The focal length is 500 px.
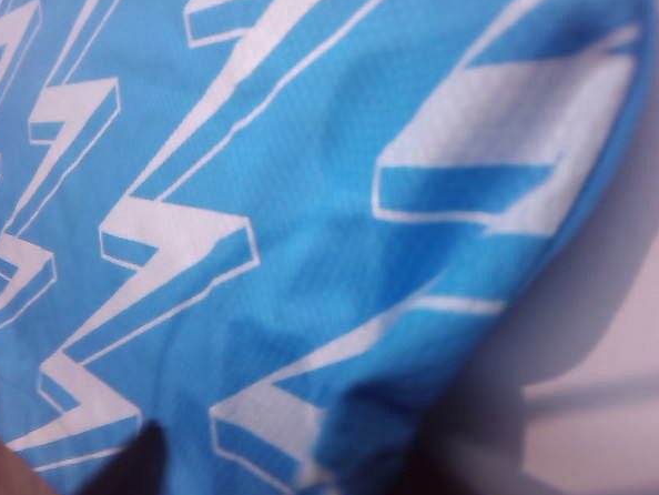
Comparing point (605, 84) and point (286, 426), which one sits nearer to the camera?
point (605, 84)

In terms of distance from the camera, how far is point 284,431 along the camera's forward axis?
0.395 feet

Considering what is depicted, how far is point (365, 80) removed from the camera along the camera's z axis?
0.335ft

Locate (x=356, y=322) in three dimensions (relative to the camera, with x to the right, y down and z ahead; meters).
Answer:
(0.006, 0.016, 0.104)

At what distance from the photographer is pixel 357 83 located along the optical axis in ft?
0.340

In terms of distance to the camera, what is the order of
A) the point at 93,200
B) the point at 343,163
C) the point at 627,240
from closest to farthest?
the point at 627,240
the point at 343,163
the point at 93,200

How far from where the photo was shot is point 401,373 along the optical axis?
0.095 m

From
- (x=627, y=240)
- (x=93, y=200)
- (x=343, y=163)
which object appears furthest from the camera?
(x=93, y=200)

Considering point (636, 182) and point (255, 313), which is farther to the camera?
point (255, 313)

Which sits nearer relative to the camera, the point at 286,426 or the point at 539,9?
the point at 539,9

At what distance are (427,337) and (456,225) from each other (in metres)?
0.021

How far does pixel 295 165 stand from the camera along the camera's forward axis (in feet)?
0.383

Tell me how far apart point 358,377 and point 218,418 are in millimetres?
55

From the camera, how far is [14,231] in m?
0.215

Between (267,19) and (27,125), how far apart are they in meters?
0.132

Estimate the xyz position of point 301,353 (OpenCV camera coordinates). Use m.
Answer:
(-0.006, 0.024, 0.115)

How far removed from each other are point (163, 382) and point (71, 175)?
0.273ft

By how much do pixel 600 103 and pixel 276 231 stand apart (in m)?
0.072

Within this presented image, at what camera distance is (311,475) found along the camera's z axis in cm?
11.3

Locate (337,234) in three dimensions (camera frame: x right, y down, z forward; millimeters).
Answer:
(2, -3, 107)

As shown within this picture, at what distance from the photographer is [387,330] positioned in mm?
99

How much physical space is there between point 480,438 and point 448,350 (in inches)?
0.67

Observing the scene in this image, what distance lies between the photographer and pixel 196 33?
0.441 feet
